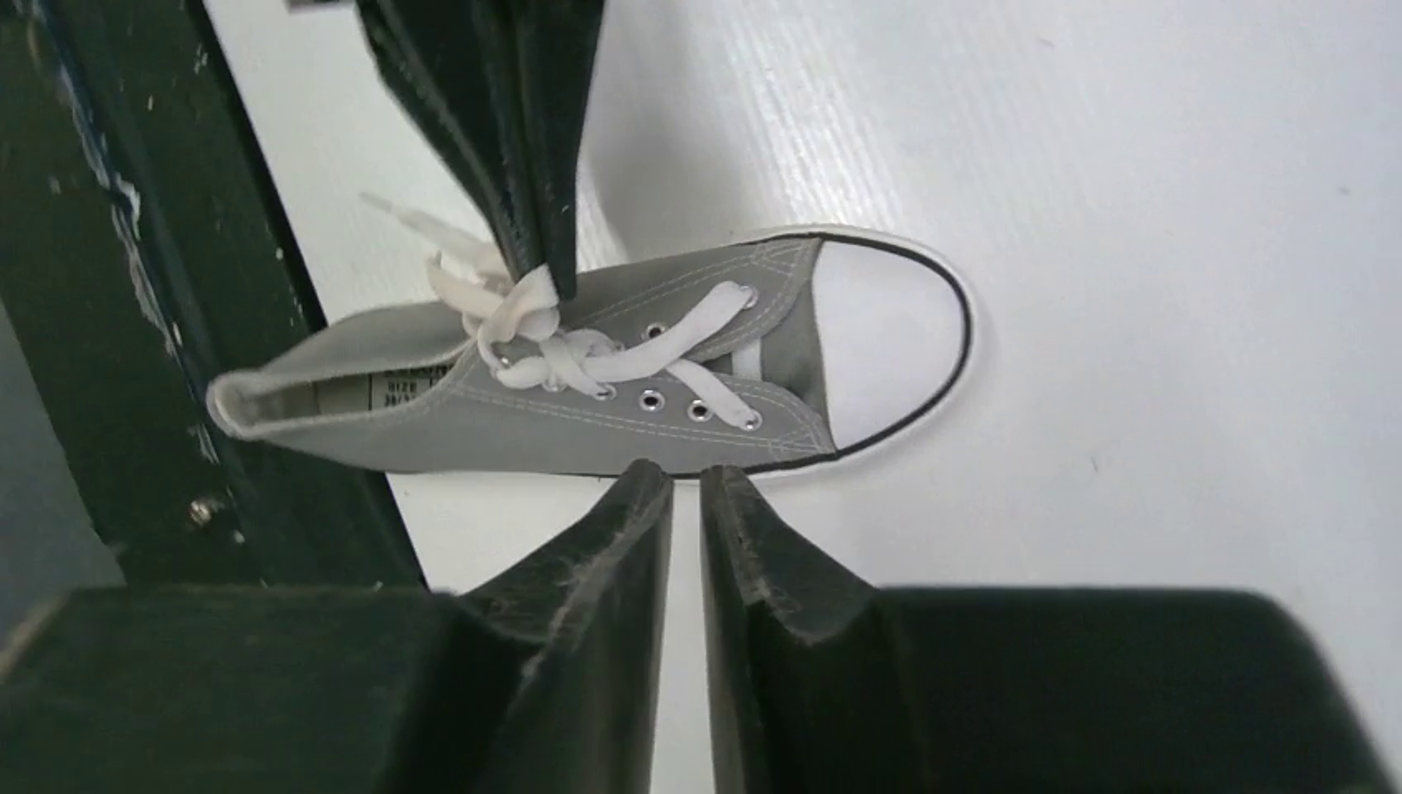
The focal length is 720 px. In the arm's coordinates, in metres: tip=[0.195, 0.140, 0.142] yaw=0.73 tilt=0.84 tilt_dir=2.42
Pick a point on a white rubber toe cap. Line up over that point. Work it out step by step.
White rubber toe cap: pixel (888, 306)
Where the gripper would land: (723, 437)
Error right in the picture ≈ 0.054 m
Error up in the picture ≈ 0.043 m
Picture right, in the arm's axes = (cos(yaw), sin(yaw)) = (cos(0.73), sin(0.73)) = (0.745, 0.667)
Picture up, in the arm's axes = (-sin(yaw), cos(yaw)) = (-0.667, 0.745)
Move = error right × picture right + error up × picture up = 0.054 × (0.745, 0.667) + 0.043 × (-0.667, 0.745) = (0.012, 0.068) m
Target = tip + move = (0.195, 0.140) + (0.012, 0.068) = (0.207, 0.208) m
Distance to move = √(0.012² + 0.068²) = 0.069 m
Lined up already (within 0.02 m)? 0.069 ≥ 0.02, so no
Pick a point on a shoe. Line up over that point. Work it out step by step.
Shoe: pixel (751, 354)
Where the gripper would land: (723, 437)
Error right in the picture ≈ 0.009 m
Error up in the picture ≈ 0.028 m
Picture right, in the arm's axes = (cos(yaw), sin(yaw)) = (cos(0.73), sin(0.73)) = (0.745, 0.667)
Picture up, in the arm's axes = (-sin(yaw), cos(yaw)) = (-0.667, 0.745)
Move = error right × picture right + error up × picture up = 0.009 × (0.745, 0.667) + 0.028 × (-0.667, 0.745) = (-0.012, 0.027) m
Target = tip + move = (0.195, 0.140) + (-0.012, 0.027) = (0.183, 0.167) m
Distance to move = √((-0.012)² + 0.027²) = 0.030 m
Lined up already (within 0.02 m)? 0.030 ≥ 0.02, so no
